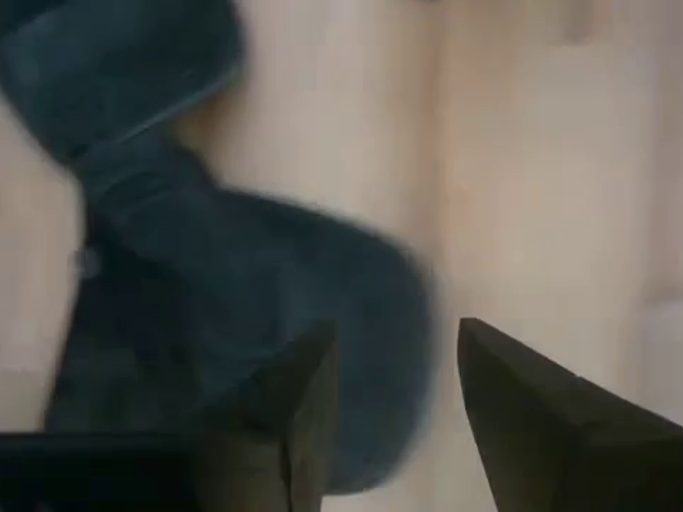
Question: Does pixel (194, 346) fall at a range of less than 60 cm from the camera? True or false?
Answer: true

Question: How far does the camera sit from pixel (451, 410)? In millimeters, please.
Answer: 251 mm or so.

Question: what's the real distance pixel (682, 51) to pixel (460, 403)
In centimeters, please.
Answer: Straight line: 23 cm.

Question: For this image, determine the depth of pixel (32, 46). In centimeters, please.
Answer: Looks like 24 cm.

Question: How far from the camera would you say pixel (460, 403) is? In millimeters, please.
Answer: Looks like 250 mm.

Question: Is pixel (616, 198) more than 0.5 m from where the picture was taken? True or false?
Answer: false

